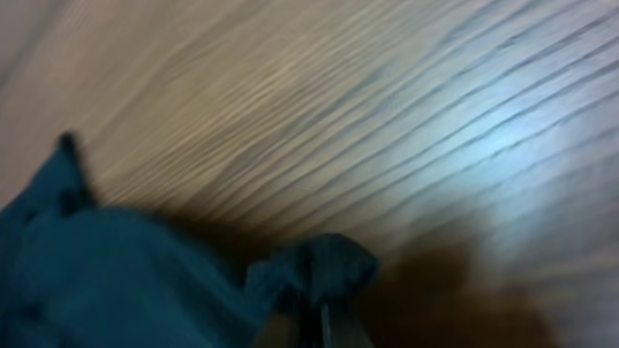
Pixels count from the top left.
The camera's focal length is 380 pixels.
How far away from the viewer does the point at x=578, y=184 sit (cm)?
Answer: About 15.3 centimeters.
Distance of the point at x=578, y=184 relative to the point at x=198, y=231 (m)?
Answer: About 0.230 meters.
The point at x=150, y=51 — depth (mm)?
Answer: About 304 millimeters.
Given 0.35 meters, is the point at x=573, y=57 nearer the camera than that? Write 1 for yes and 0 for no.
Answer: 1
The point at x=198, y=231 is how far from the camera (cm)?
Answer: About 27.4 centimeters.
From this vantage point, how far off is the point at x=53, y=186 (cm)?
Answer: About 37.9 centimeters.
